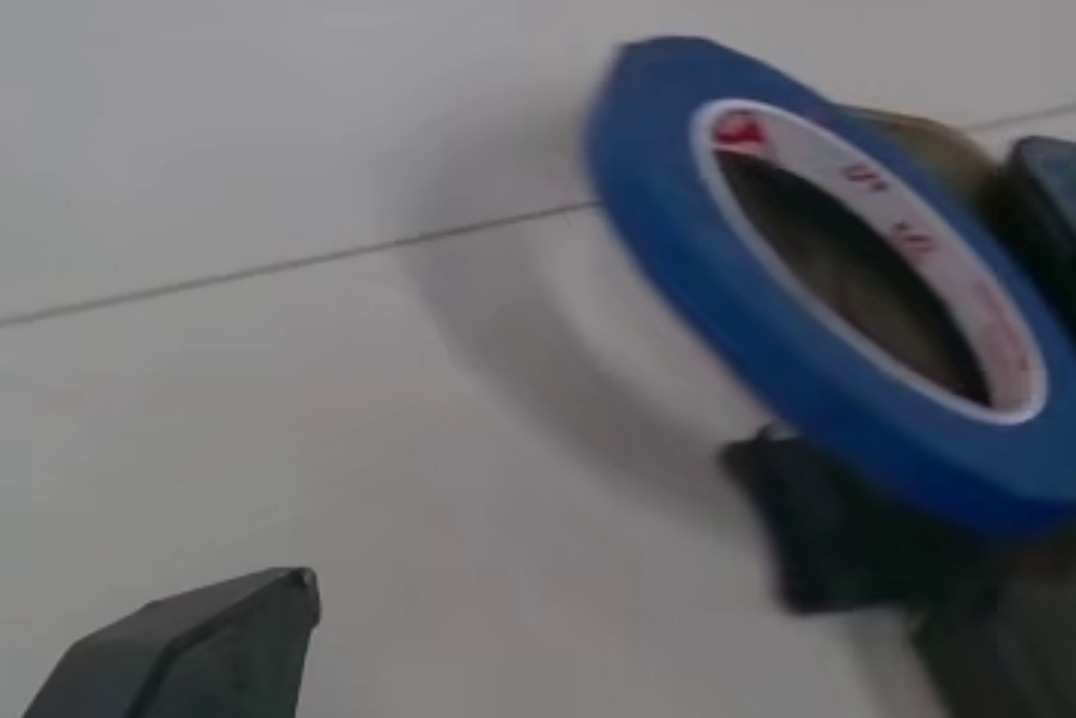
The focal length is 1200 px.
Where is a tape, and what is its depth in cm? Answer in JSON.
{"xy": [1005, 454], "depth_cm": 19.0}
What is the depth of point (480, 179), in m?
0.224
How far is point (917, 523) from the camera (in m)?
0.197
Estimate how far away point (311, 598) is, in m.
0.103
